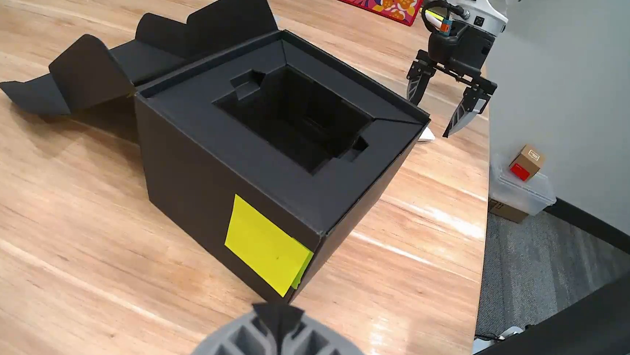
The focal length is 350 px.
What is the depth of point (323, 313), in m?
0.384
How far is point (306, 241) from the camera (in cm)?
27.7
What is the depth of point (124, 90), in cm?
33.1
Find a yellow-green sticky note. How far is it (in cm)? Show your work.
Pixel: (271, 253)
Opposite edges: (229, 222), (301, 277)
Size in the image = √((301 − 229)² + (277 − 222)²) = 91 px
True size ≈ 8.3 cm
Distance from the camera = focal length × true size / size in the image = 350 × 8.3 / 91 = 31.9 cm
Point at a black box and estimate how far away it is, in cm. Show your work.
Pixel: (277, 107)
Opposite edges: (185, 231), (332, 56)
Size in the image = √((332 − 185)² + (231 − 56)²) = 229 px
True size ≈ 26.6 cm
Distance from the camera = focal length × true size / size in the image = 350 × 26.6 / 229 = 40.7 cm
